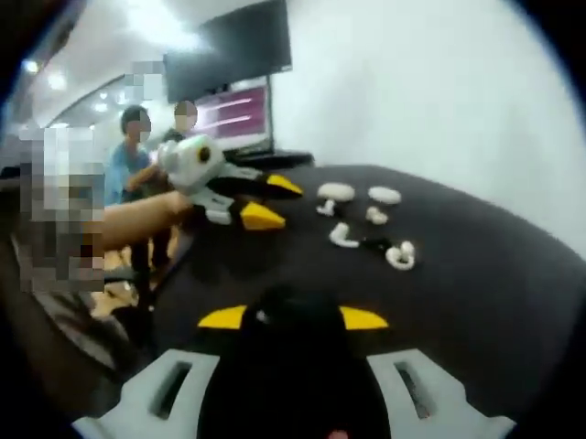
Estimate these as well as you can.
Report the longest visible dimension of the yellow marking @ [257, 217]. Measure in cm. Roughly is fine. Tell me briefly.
In real life, the yellow marking @ [257, 217] is about 4 cm long.
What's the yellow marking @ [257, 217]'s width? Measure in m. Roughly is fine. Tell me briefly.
The yellow marking @ [257, 217] is roughly 0.03 m across.
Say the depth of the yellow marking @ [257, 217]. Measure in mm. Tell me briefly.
The z-distance from the camera to the yellow marking @ [257, 217] is 212 mm.
